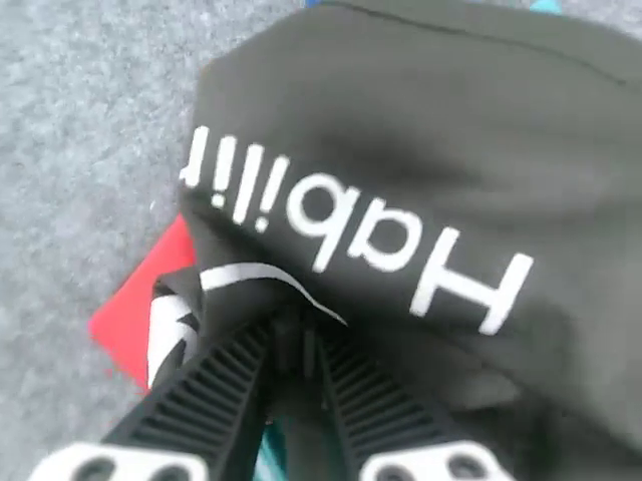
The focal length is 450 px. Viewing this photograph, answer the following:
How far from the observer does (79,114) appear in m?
0.183

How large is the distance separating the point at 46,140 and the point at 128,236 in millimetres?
51

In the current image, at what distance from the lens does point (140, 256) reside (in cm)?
18.2

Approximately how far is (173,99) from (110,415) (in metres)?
0.130

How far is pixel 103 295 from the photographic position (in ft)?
0.595

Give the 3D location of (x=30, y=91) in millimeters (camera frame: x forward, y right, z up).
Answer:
(182, -121, 60)

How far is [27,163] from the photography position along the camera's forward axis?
18.1cm

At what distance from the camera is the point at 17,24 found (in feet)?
0.598

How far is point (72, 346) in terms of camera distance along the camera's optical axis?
180 millimetres

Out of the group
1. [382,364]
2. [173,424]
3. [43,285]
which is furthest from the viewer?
[43,285]

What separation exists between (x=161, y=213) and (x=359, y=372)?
118 mm

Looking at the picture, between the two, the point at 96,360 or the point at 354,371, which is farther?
the point at 96,360

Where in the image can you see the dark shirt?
[400, 150]

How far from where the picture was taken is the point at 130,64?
18.5cm

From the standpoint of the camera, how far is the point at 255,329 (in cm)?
11.8

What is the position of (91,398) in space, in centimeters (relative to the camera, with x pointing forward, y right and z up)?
(18.1, -9.5, -6.3)

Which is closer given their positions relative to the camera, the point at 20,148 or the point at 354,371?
the point at 354,371

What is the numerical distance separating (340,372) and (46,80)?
0.558 feet

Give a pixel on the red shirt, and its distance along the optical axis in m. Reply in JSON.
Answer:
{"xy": [135, 313], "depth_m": 0.163}
